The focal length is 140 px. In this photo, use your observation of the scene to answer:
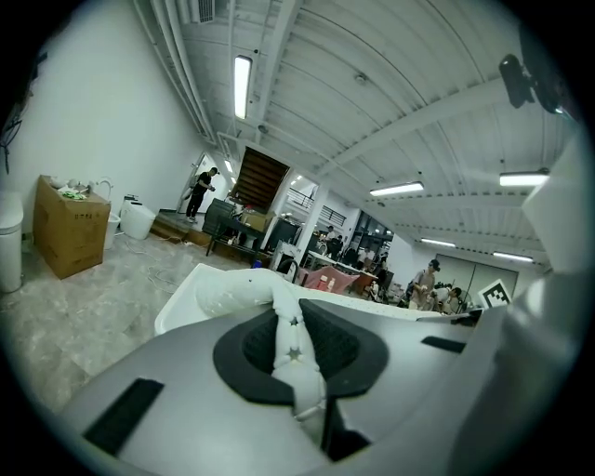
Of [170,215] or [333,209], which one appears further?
[333,209]

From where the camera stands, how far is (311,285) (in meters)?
1.727

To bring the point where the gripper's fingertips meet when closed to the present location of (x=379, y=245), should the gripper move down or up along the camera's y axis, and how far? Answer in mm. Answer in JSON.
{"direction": "down", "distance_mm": 414}

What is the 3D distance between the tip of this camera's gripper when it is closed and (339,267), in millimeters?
4172

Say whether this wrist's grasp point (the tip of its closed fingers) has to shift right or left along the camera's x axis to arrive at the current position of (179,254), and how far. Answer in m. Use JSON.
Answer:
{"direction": "left", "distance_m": 1.897}

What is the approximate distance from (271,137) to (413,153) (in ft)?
8.824

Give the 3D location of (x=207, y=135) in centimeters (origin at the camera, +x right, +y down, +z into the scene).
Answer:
(-210.1, -235.8, 259.8)

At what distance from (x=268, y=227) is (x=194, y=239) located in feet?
5.473

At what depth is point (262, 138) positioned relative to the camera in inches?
108.80

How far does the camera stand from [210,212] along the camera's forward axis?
275.7cm

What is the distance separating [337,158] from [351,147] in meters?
0.465

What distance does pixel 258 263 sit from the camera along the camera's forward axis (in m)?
1.032

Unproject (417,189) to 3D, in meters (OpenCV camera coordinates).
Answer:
(2.041, -0.745, 1.836)

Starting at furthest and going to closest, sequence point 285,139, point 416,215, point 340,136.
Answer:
point 416,215 > point 285,139 > point 340,136

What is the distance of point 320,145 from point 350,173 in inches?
33.49

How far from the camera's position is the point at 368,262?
4.804 metres

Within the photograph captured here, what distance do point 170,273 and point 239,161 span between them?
387.3cm

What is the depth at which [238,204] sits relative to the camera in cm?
348.2

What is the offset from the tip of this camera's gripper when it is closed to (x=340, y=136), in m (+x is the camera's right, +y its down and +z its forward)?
(0.740, -1.677, 1.877)

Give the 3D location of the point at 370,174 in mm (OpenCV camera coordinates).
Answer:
(1590, -1266, 2636)

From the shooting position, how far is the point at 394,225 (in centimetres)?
439.1

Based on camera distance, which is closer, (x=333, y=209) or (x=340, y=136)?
(x=340, y=136)

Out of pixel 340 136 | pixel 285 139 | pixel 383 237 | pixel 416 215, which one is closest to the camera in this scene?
pixel 340 136

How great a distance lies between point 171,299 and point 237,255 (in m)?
2.484

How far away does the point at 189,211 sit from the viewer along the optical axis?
3184mm

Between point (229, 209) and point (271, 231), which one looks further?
point (271, 231)

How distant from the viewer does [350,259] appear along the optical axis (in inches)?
188.21
